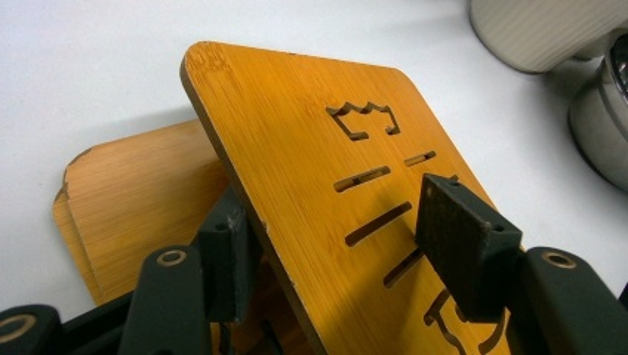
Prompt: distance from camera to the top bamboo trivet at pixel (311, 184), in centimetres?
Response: 8.1

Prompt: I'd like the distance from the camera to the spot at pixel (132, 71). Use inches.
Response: 5.3

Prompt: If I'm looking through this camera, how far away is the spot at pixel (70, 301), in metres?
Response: 0.097

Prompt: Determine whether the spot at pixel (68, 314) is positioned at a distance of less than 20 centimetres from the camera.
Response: yes

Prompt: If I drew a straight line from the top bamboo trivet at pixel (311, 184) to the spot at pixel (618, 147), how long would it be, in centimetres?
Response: 21.9

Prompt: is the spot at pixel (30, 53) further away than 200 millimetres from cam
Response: no

